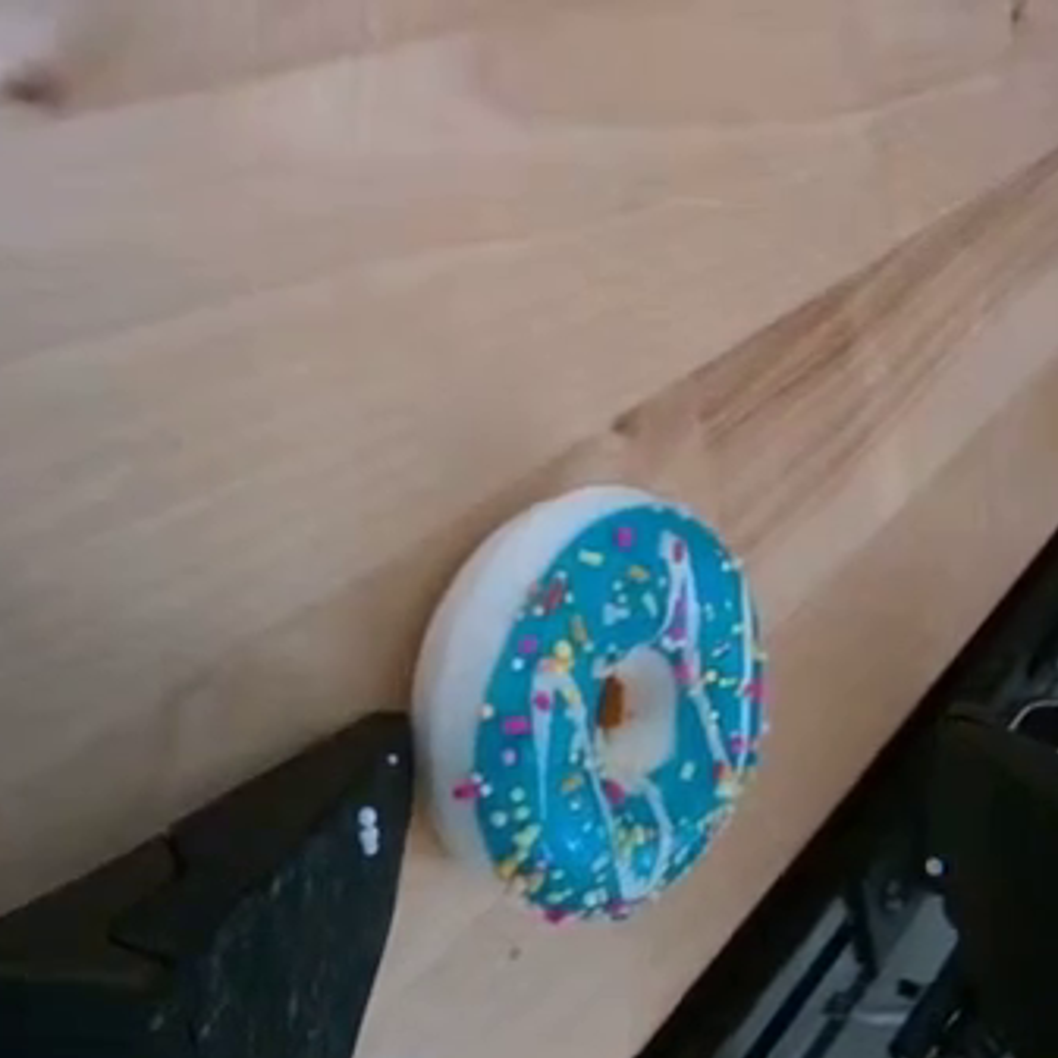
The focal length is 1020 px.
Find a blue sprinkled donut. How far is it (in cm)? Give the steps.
Location: (588, 717)
Opposite edges: (479, 865), (705, 525)
Size in the image = √((705 − 479)² + (865 − 525)²) = 408 px
True size ≈ 4.3 cm
Distance = focal length × true size ÷ size in the image = 1020 × 4.3 ÷ 408 = 10.8 cm
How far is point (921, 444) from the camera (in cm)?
19.0
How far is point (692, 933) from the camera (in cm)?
15.2
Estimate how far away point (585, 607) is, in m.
0.101
